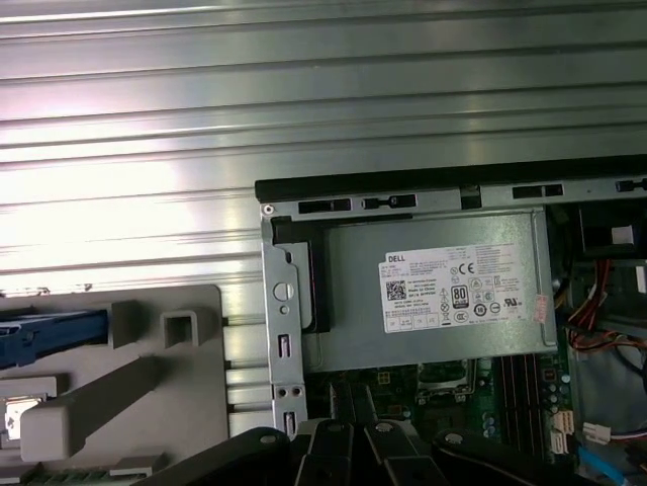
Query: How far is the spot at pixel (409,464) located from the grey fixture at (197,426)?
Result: 323 millimeters.
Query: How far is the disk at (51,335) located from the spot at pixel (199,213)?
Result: 159 millimeters.
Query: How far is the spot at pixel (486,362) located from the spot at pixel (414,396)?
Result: 70 millimeters.
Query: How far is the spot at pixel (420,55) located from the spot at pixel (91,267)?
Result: 373 millimeters.
